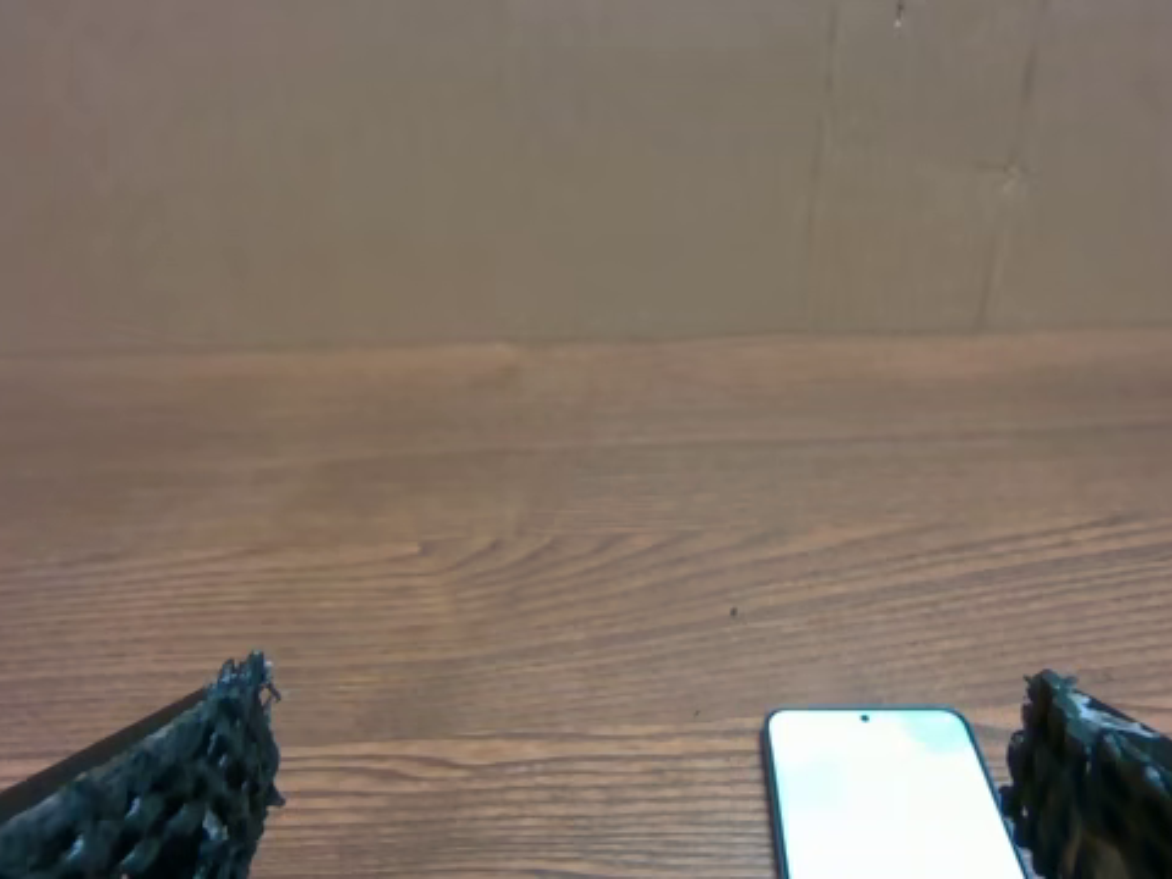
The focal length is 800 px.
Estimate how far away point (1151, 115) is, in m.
0.570
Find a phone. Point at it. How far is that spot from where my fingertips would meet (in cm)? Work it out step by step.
Where the fingertips would meet: at (646, 721), depth ≈ 9.5 cm
Phone: at (882, 792), depth ≈ 27.4 cm
Forward = object depth - fingertip depth = 27.4 - 9.5 = 17.9 cm
Right of the fingertips ≈ 8.0 cm
Down from the fingertips ≈ 8.8 cm
Straight-line distance = √(forward² + right² + down²) = √(17.9² + 8.0² + 8.8²) = 21.5 cm
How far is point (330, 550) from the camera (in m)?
0.399
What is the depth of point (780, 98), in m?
0.549
